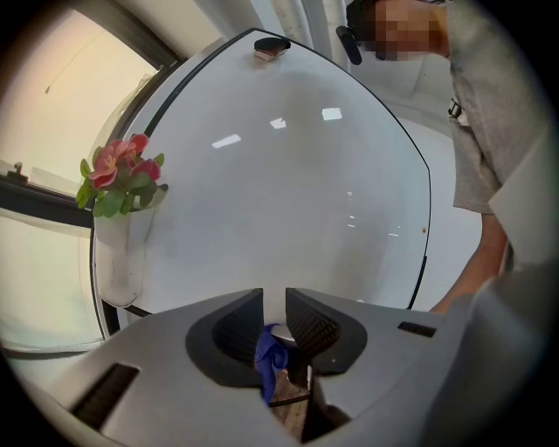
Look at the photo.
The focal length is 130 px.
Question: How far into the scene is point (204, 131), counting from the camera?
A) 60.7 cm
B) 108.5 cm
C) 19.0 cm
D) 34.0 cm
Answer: C)

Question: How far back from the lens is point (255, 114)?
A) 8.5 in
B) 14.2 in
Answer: A)

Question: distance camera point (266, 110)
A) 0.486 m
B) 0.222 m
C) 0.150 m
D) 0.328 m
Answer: B)

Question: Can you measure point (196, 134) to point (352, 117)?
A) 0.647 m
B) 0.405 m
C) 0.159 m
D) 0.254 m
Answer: B)

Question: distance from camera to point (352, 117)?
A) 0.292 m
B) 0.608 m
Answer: A)

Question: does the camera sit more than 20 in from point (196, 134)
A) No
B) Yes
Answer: A)

